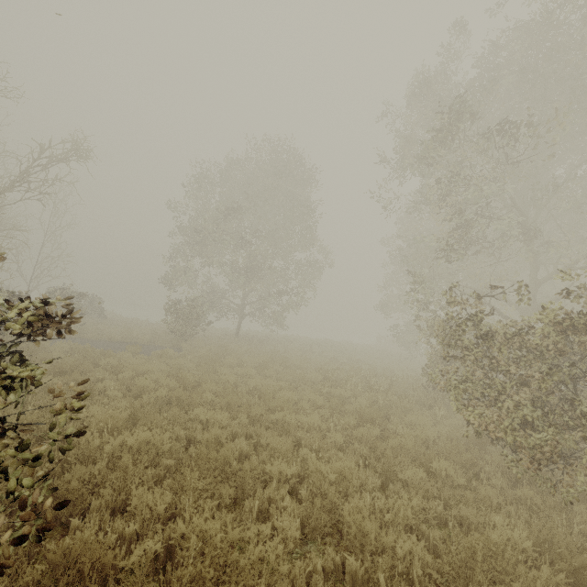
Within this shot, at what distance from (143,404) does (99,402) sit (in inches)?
55.2

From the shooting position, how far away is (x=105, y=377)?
8867 millimetres

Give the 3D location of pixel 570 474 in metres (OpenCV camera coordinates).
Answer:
(4.57, 2.99, 4.85)

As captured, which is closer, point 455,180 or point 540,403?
point 540,403

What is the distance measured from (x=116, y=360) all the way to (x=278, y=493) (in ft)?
27.2

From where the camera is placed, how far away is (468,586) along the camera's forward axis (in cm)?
322

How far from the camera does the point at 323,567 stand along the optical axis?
11.0 feet

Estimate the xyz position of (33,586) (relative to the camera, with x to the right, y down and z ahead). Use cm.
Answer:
(-243, 273, 274)

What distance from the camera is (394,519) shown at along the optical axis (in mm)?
4004

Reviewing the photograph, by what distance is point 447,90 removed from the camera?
48.0ft

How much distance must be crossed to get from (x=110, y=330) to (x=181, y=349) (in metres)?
5.30

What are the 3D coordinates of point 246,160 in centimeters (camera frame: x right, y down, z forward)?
(-318, -897, 1973)

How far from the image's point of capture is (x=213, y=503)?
3932 mm

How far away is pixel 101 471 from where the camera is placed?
4293 millimetres

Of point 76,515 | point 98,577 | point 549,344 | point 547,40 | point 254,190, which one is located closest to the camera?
point 98,577

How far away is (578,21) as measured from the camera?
426 inches

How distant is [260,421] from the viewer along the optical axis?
7.07 metres

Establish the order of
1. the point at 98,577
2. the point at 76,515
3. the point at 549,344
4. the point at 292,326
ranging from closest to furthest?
the point at 98,577 → the point at 76,515 → the point at 549,344 → the point at 292,326

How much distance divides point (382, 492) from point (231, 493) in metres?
2.80

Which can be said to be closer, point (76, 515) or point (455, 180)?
point (76, 515)

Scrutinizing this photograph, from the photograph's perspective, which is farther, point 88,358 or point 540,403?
point 88,358

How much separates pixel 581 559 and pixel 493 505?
1.29 m
